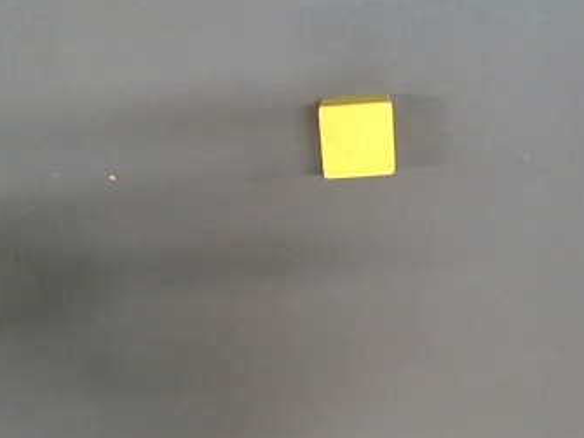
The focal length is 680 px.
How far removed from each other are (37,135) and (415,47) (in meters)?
0.29

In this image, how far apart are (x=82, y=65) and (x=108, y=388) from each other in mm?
271

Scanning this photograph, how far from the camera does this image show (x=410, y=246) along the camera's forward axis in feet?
1.72

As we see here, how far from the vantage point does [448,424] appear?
567 millimetres

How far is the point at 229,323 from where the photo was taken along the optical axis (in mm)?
559

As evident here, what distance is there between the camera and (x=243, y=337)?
561 millimetres

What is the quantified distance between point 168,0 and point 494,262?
30.9 cm

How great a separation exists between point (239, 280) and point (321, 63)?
18.1cm

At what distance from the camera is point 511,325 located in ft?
1.75

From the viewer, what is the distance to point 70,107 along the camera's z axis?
0.52 meters

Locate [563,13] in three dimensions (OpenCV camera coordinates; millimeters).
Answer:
(188, -141, 462)

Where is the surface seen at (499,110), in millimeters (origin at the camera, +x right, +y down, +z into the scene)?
(151, -78, 486)

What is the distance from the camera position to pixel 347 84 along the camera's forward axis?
0.49 metres

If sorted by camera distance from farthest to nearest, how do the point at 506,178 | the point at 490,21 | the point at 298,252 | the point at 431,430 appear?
1. the point at 431,430
2. the point at 298,252
3. the point at 506,178
4. the point at 490,21

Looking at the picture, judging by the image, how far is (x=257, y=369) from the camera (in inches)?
22.38

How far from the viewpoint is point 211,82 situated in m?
0.50

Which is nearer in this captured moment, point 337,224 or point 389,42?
point 389,42

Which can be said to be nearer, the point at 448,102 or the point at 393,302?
the point at 448,102

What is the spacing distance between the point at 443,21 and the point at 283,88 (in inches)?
4.80

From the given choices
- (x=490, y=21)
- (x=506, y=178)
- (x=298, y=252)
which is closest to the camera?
(x=490, y=21)

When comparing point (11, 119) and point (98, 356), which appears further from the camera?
point (98, 356)

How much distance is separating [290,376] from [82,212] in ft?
0.70

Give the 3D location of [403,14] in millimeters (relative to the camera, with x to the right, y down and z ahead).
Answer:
(78, -141, 474)
